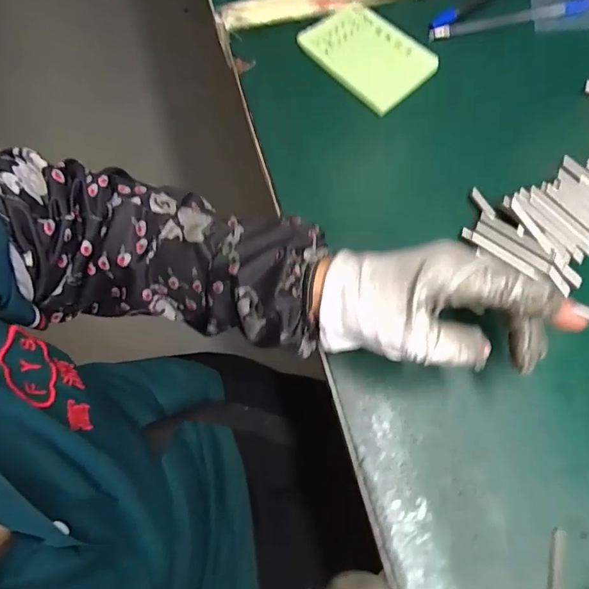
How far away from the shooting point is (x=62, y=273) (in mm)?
291

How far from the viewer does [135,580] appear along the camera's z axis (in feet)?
0.87

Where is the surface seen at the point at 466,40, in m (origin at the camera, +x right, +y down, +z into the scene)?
(0.153, -0.219, 0.414)

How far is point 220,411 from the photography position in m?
0.44

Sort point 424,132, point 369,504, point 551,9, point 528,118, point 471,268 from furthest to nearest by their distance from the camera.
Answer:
point 424,132 > point 528,118 > point 551,9 > point 369,504 > point 471,268

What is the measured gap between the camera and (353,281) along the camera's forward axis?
25.4 cm

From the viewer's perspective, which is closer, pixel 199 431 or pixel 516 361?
pixel 516 361

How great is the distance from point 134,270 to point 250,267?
7.2 cm

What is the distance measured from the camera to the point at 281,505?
45.8 cm

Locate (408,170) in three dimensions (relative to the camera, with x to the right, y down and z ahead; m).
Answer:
(0.146, -0.151, 0.580)

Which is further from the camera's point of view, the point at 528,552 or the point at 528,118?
the point at 528,118

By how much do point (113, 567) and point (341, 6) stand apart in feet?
1.50

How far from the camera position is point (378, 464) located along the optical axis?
0.27 metres

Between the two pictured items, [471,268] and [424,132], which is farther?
[424,132]

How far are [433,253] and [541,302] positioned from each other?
6.0cm

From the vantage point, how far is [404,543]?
25.0 cm

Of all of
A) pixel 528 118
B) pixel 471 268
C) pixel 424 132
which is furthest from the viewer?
pixel 424 132

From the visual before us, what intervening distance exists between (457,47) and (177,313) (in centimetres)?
33.6

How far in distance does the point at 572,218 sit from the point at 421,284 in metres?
0.17

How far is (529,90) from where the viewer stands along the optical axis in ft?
1.44

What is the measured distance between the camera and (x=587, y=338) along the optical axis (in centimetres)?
28.9

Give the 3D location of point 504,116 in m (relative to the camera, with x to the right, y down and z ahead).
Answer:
(0.215, -0.178, 0.468)

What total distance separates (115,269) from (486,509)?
0.895 ft
